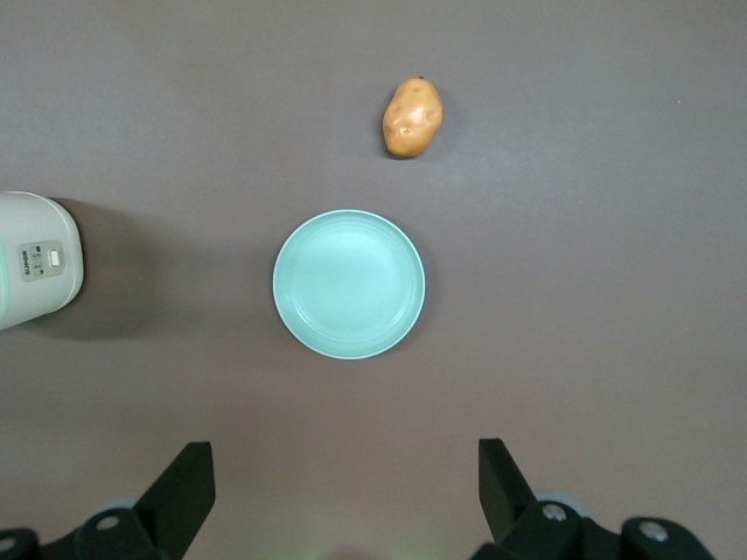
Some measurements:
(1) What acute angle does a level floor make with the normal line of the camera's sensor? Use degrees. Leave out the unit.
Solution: 80
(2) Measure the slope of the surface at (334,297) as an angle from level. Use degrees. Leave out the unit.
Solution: 1
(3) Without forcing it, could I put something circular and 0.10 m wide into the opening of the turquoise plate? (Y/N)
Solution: Y
